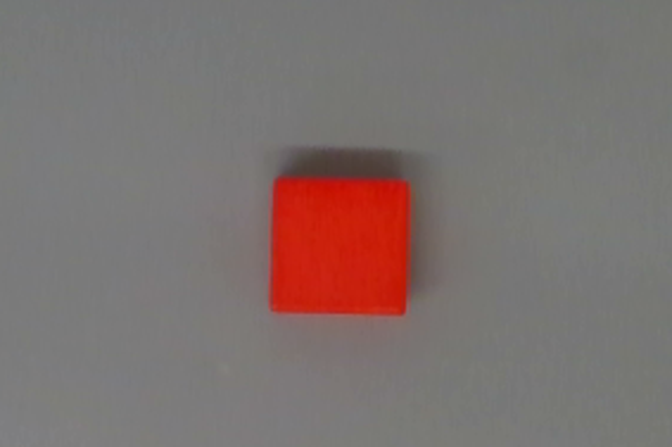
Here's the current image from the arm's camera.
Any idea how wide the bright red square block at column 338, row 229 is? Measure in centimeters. 4
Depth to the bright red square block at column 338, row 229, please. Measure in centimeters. 46
